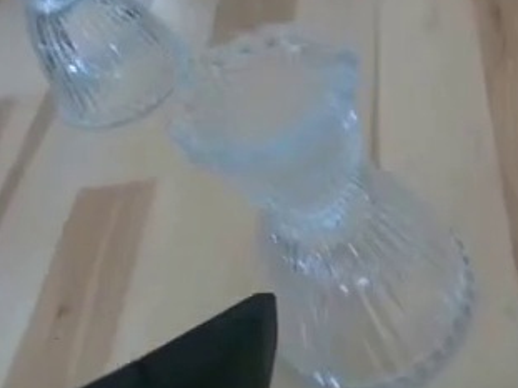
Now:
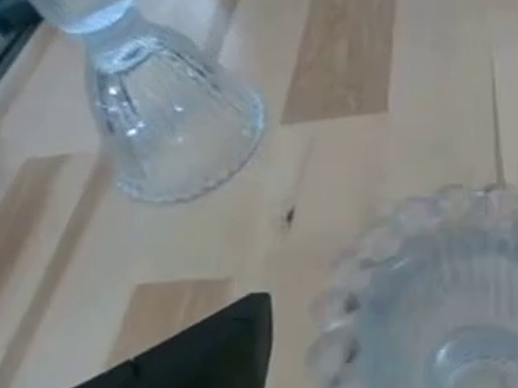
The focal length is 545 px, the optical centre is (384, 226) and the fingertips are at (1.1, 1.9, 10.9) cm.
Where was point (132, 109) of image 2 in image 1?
[70, 47]
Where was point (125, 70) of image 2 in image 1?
[60, 10]
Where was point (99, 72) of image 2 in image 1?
[36, 12]
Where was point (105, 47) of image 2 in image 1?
out of view
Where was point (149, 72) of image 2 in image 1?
[83, 13]
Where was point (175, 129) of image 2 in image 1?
[111, 64]
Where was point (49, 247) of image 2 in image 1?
out of view
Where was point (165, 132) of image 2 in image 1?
[102, 67]
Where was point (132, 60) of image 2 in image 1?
[66, 1]
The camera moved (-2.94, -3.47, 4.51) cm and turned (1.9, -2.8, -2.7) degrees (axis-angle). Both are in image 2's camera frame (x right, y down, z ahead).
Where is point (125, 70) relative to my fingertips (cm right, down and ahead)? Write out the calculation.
Match in image 1: (60, 10)
Lens distortion: small
Corrected for the turn = (60, 10) rotated by (-1.9, 2.8, 2.7) degrees = (108, 22)
Parallax in y = 22 - 70 = -48 px
Pixels from centre = 22 - 226 = -204 px
Depth = (focal length × move down - pixels from centre × move ahead) / parallax = (545 × (-3.47) - (-204) × 4.51) / (-48) = (-1891.15 - (-920.04)) / (-48) = -971.11 / (-48) = 20.2 cm
Right of the camera = (x - centre x) × depth / focal length = (125 - 384) × 20.2 / 545 = -9.6 cm
Down from the camera = (y - centre y) × depth / focal length = (70 - 226) × 20.2 / 545 = -5.8 cm
From the fingertips = (right, down, depth) - fingertips = (-9.6, -5.8, 20.2) - (1.1, 1.9, 10.9) = (-10.7, -7.7, 9.3) cm
Is that point where the fingertips would close? no
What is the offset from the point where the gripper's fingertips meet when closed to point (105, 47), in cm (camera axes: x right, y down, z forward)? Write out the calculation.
Match in image 1: out of view, so can't triangulate
Depth by eye ≈ 18.2 cm
Right of the camera = (x - centre x) × depth / focal length = (105 - 384) × 18.2 / 545 = -9.3 cm
Down from the camera = (y - centre y) × depth / focal length = (47 - 226) × 18.2 / 545 = -6.0 cm
From the fingertips = (right, down, depth) - fingertips = (-9.3, -6.0, 18.2) - (1.1, 1.9, 10.9) = (-10.4, -7.9, 7.3) cm
Is that point where the fingertips would close? no
